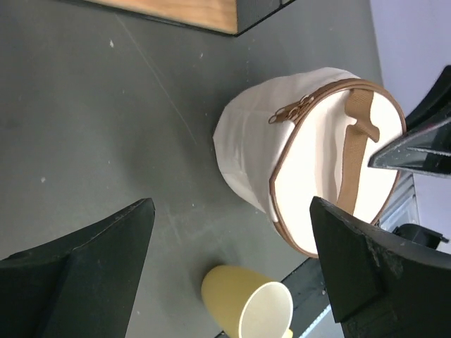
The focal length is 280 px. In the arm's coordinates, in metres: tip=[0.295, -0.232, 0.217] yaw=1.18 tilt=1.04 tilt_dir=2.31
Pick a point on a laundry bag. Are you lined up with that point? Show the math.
Laundry bag: pixel (297, 139)
Where the gripper would land if lowered straight down: (129, 190)
Offset right in the picture ≈ 0.089 m
Offset up in the picture ≈ 0.046 m
Picture right, in the arm's axes = (cos(yaw), sin(yaw)) = (cos(1.18), sin(1.18)) = (0.381, 0.925)
Picture up, in the arm's axes = (-sin(yaw), cos(yaw)) = (-0.925, 0.381)
Move = offset right * picture right + offset up * picture up = 0.089 * (0.381, 0.925) + 0.046 * (-0.925, 0.381) = (-0.009, 0.100) m
Goal = tip + move = (0.295, -0.232) + (-0.009, 0.100) = (0.286, -0.132) m
Distance to move = sqrt((-0.009)^2 + 0.100^2) = 0.100 m
Lined up (within 0.02 m)? 0.100 >= 0.02, so no
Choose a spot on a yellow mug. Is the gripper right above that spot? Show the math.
Yellow mug: pixel (230, 286)
Where the gripper would land if lowered straight down: (129, 190)
Offset right in the picture ≈ 0.101 m
Offset up in the picture ≈ -0.114 m
Picture right, in the arm's axes = (cos(yaw), sin(yaw)) = (cos(1.18), sin(1.18)) = (0.381, 0.925)
Picture up, in the arm's axes = (-sin(yaw), cos(yaw)) = (-0.925, 0.381)
Move = offset right * picture right + offset up * picture up = 0.101 * (0.381, 0.925) + (-0.114) * (-0.925, 0.381) = (0.144, 0.050) m
Goal = tip + move = (0.295, -0.232) + (0.144, 0.050) = (0.439, -0.182) m
Distance to move = sqrt(0.144^2 + 0.050^2) = 0.152 m
Lined up (within 0.02 m)? 0.152 >= 0.02, so no
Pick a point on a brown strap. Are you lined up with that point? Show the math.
Brown strap: pixel (357, 107)
Where the gripper would land if lowered straight down: (129, 190)
Offset right in the picture ≈ 0.138 m
Offset up in the picture ≈ 0.075 m
Picture right, in the arm's axes = (cos(yaw), sin(yaw)) = (cos(1.18), sin(1.18)) = (0.381, 0.925)
Picture up, in the arm's axes = (-sin(yaw), cos(yaw)) = (-0.925, 0.381)
Move = offset right * picture right + offset up * picture up = 0.138 * (0.381, 0.925) + 0.075 * (-0.925, 0.381) = (-0.017, 0.156) m
Goal = tip + move = (0.295, -0.232) + (-0.017, 0.156) = (0.278, -0.076) m
Distance to move = sqrt((-0.017)^2 + 0.156^2) = 0.157 m
Lined up (within 0.02 m)? 0.157 >= 0.02, so no
